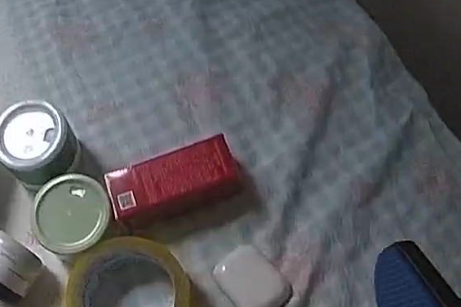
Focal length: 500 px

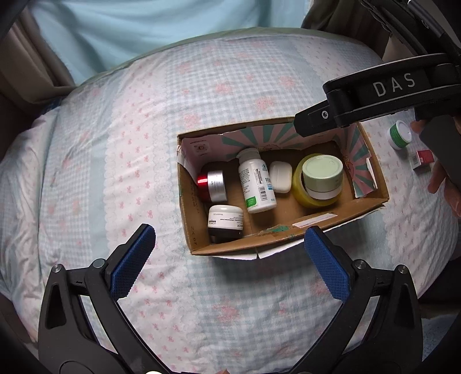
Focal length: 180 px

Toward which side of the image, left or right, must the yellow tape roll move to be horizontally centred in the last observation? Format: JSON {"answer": "left"}
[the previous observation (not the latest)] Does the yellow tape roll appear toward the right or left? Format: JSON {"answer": "left"}
